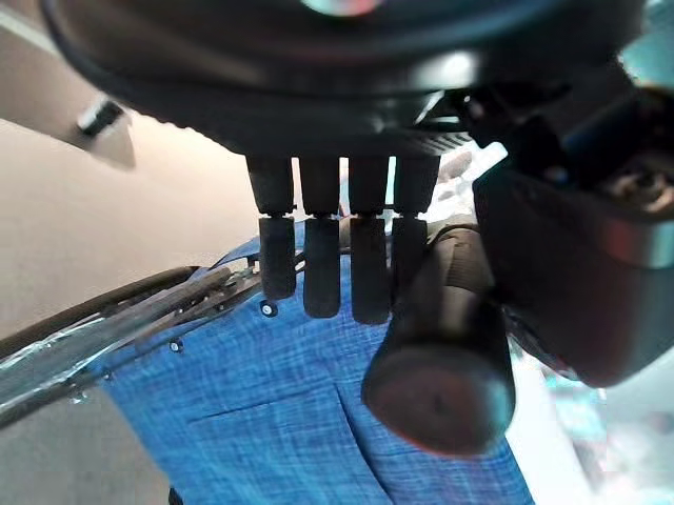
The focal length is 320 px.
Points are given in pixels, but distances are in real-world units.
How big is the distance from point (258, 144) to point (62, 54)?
3.5 centimetres

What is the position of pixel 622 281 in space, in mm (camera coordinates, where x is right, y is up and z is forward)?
(42, -3, 49)

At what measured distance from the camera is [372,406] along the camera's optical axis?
0.07 m

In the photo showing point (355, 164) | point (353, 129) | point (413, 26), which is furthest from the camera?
point (355, 164)

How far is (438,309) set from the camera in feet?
0.23

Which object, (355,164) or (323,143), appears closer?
(323,143)

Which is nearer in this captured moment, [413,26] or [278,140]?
[413,26]

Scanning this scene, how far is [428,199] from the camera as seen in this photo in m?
0.12

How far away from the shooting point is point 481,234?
0.07 m

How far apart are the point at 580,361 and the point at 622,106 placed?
0.05 m

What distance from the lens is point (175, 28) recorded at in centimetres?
4.2

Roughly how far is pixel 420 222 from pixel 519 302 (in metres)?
0.06

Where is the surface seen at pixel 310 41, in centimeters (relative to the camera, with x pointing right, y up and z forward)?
(-0.6, 3.0, 4.3)

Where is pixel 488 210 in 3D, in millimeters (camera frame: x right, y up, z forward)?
(28, 11, 66)

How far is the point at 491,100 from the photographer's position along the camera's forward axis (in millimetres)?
54

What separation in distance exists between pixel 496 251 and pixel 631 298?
2.4 centimetres

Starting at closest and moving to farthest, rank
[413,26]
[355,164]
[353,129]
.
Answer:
[413,26]
[353,129]
[355,164]

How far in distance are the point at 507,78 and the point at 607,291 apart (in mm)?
38

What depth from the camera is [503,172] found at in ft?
0.19

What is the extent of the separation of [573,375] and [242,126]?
0.09 metres

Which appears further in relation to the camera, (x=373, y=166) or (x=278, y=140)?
(x=373, y=166)

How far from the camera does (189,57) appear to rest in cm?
4.6

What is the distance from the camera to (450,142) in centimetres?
7.7
